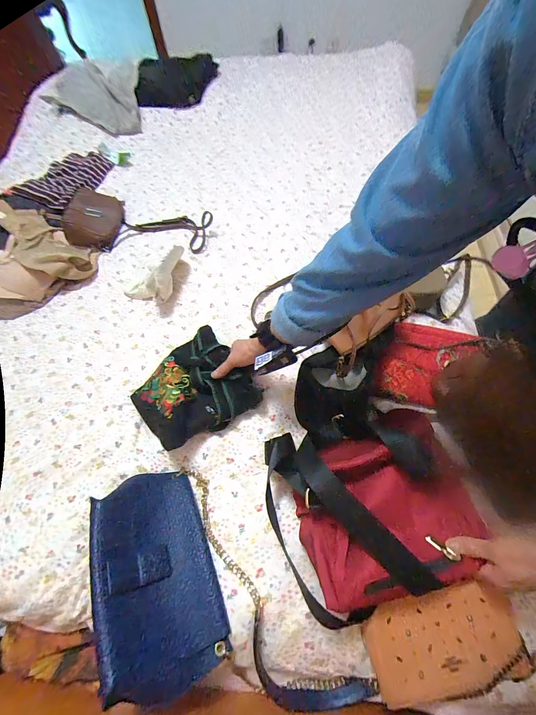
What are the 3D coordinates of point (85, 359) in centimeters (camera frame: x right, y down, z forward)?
(-42.8, 0.4, 67.4)

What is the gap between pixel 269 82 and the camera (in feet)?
3.667

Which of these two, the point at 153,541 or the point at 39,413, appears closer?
the point at 153,541

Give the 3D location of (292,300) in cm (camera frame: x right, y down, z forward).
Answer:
(3.4, -8.1, 40.5)

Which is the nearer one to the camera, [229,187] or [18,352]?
[18,352]

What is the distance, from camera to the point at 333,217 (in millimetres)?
858

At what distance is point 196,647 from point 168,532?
5.79 inches

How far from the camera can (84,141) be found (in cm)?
99.5

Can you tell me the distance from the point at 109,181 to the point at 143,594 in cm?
109.4

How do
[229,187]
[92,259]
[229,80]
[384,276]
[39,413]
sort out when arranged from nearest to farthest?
[384,276], [39,413], [92,259], [229,187], [229,80]

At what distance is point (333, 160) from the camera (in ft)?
3.125

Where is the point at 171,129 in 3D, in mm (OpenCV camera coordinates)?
(-349, -822, 1039)

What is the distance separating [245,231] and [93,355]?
525 mm

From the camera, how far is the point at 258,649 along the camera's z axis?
411 millimetres

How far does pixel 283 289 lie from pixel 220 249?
0.223 meters

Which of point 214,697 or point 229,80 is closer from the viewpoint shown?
point 214,697

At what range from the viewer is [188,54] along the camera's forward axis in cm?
106.4

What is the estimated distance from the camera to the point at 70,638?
0.454m

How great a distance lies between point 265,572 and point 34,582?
354mm

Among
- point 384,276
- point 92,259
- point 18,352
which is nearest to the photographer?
point 384,276

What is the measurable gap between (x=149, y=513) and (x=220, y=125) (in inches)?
48.73

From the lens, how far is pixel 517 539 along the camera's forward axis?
1.174 ft

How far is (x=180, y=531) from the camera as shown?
0.473 m
